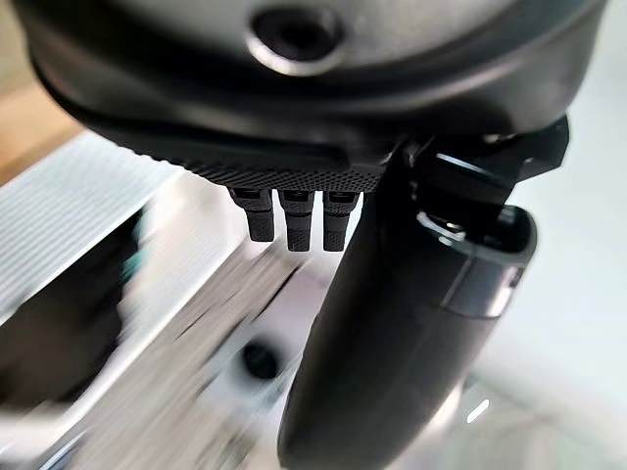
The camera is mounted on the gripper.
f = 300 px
Find the distance between the point at [493, 265] and the camera.
~5.5 cm

Does the gap between the lens and the point at [302, 203] exceed 7.5 cm? Answer yes or no.
yes

How far back from the lens is the point at [346, 321]?
~7.2 cm

Which is the more distant of the point at [358, 338] and the point at [455, 60]?
the point at [358, 338]

The point at [477, 349]: more than 4 cm from the lens or not? Answer yes or no.
yes

